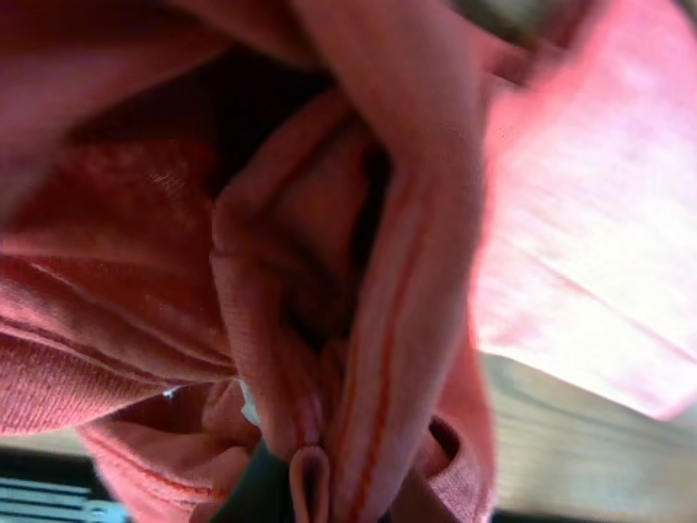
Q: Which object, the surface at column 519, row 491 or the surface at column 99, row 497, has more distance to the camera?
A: the surface at column 519, row 491
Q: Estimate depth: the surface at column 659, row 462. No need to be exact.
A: about 0.37 m
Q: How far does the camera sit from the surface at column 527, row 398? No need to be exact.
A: about 0.32 m
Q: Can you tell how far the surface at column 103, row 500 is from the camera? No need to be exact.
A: about 0.33 m
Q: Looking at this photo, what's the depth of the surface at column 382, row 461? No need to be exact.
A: about 0.07 m
